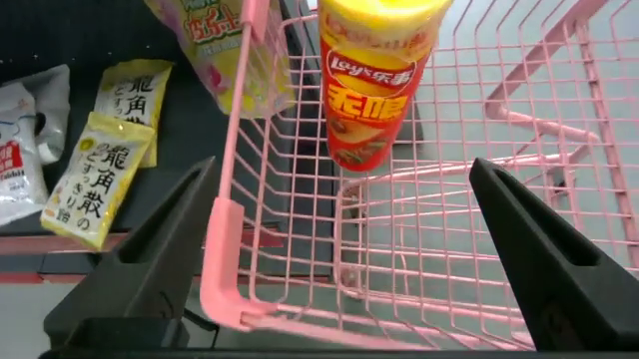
Please determine how far apart the can seen at <376, 80> and the spot at <42, 123> are. Use cm. Use a full sentence.
=> From the can seen at <376, 80> to the spot at <42, 123> it is 59.7 centimetres.
Please determine how far apart the spot at <335, 111> and the spot at <36, 335> are. Use cm. Use a full sentence.
=> From the spot at <335, 111> to the spot at <36, 335> it is 130.1 centimetres.
Please determine how far apart the spot at <107, 50> and the spot at <201, 142> are. Use cm. Use a full sentence.
=> From the spot at <107, 50> to the spot at <201, 142> it is 23.3 centimetres.
Please determine how far apart the spot at <40, 111> and the spot at <113, 21> are. Use cm. Use a full sentence.
=> From the spot at <40, 111> to the spot at <113, 21> it is 20.5 centimetres.
Looking at this photo, what's the depth of the spot at <42, 123> (cm)? Use a full sentence.
=> The camera is separated from the spot at <42, 123> by 53.7 centimetres.
Along the camera's depth axis, how much farther is the spot at <201, 142> than the spot at <335, 111> (cm)? Use a full sentence.
=> How much farther the spot at <201, 142> is than the spot at <335, 111> from the camera: 25.6 centimetres.
Relative to the camera, is the can seen at <376, 80> nearer than the spot at <36, 335>?
=> Yes
How far back from the lens is the spot at <113, 21> (cm)? Tell me briefly.
=> The spot at <113, 21> is at a depth of 47.3 centimetres.
